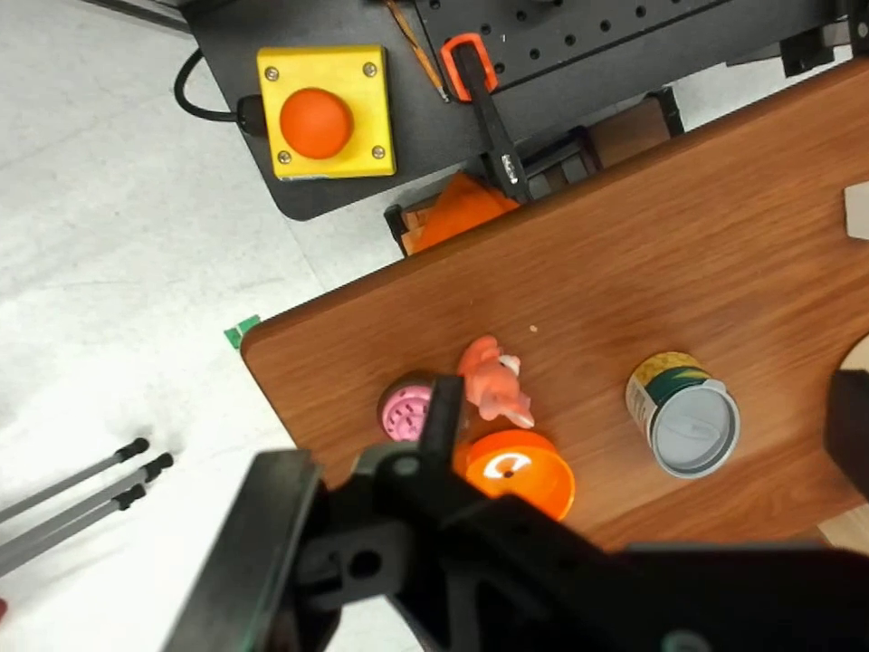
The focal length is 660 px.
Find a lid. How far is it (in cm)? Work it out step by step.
Position in the image: (694, 436)
Endpoints: (654, 452), (738, 410)
Apparent span = sqrt((738 - 654)^2 + (452 - 410)^2) = 94 px
Real span ≈ 6.5 cm
Depth = focal length * real span / apparent span = 660 * 6.5 / 94 = 45.6 cm
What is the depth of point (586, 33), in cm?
45.2
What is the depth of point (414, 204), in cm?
119.6
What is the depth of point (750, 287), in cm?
49.0
